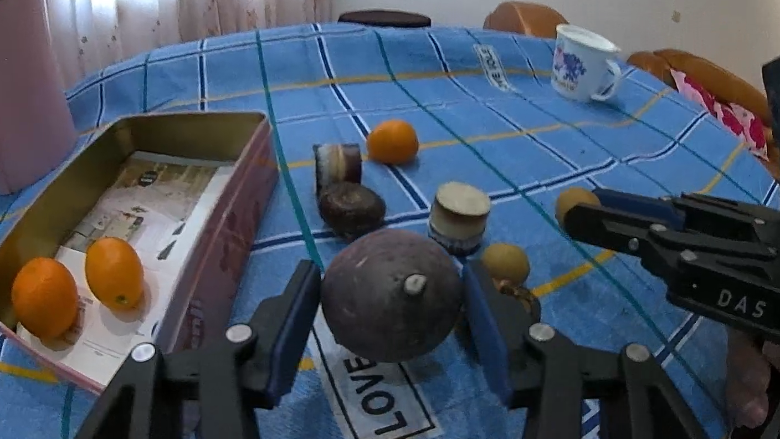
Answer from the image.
A time-of-flight sensor at the camera times light round trips. Which gives the shorter round trip: the small tan round fruit located at (571, 196) or the purple fruit located at (393, 291)? Return JSON. -> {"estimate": "the purple fruit"}
Suppose the small tan round fruit located at (571, 196) and the purple fruit located at (393, 291) trade spots. Would the small tan round fruit located at (571, 196) then be the one farther right in the image? Return JSON. -> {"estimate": "no"}
Turning the camera which way, right or left, would succeed in moving the small tan round fruit located at (571, 196) toward the centre of the frame? Return JSON. -> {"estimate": "right"}
